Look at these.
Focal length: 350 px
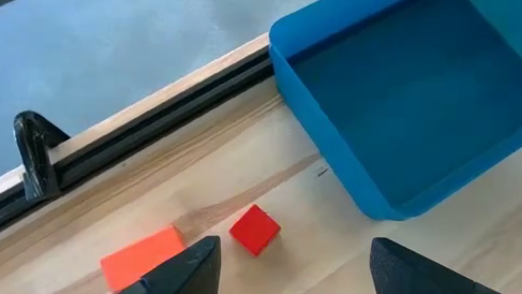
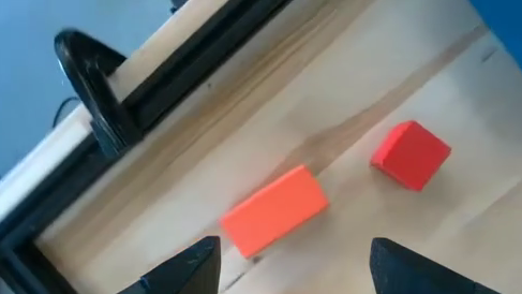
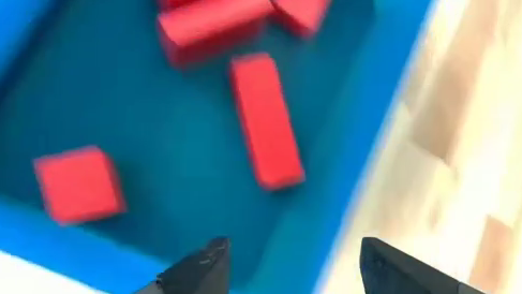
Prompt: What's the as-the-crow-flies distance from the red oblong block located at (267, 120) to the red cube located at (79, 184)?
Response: 10.4 cm

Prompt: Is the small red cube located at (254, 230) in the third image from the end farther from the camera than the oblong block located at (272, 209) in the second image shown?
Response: yep

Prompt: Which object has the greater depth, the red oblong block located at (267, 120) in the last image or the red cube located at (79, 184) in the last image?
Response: the red oblong block

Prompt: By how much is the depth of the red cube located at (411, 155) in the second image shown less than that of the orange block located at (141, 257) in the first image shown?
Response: 6.3 cm

